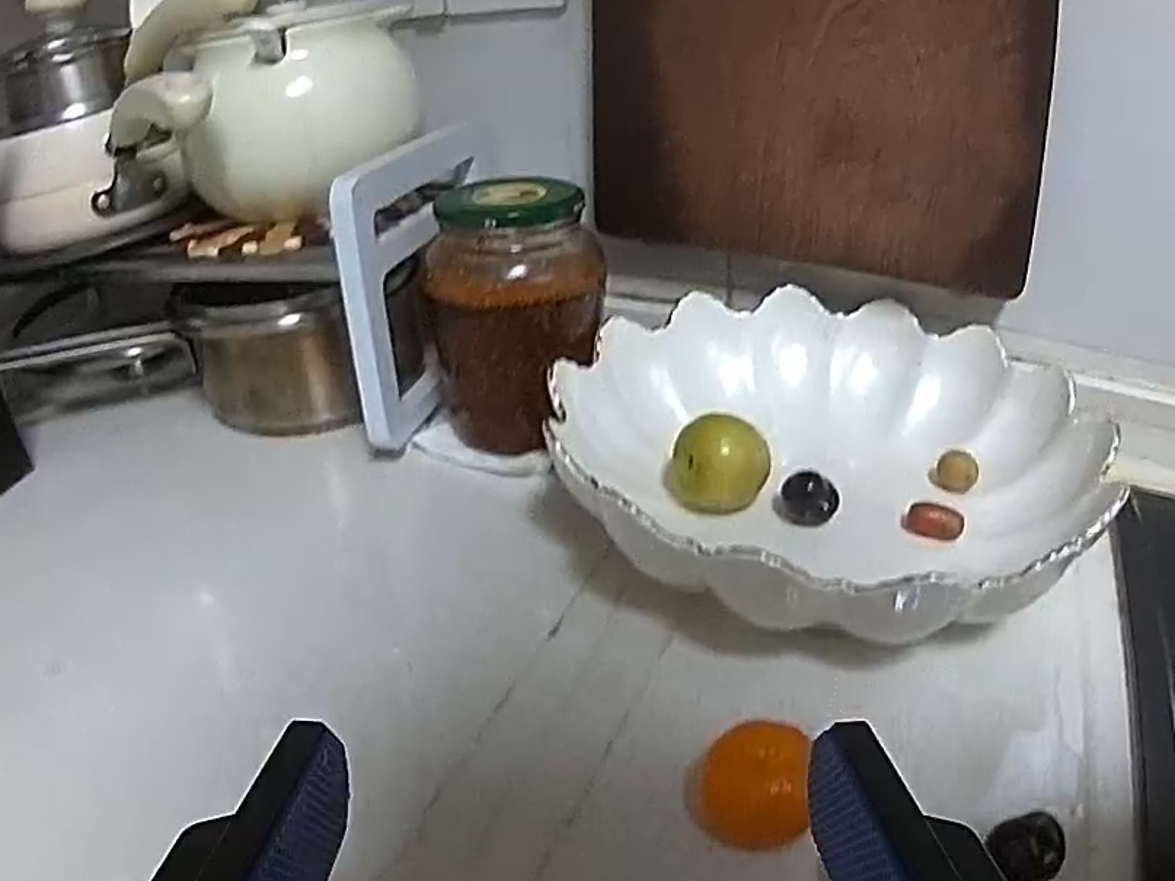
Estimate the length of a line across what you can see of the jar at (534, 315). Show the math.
Physical size ≈ 9.3 cm
Endpoints: (428, 315), (600, 315)
Size in pixels = 600 - 428 = 172 px
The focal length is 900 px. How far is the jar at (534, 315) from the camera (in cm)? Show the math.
Depth = focal length × physical size / size in pixels = 900 × 9.3 / 172 = 48.7 cm
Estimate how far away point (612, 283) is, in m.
0.605
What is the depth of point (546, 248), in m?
0.461
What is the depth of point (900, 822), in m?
0.090
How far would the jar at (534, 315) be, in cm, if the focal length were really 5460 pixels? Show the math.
Depth = focal length × physical size / size in pixels = 5460 × 9.3 / 172 = 295.2 cm
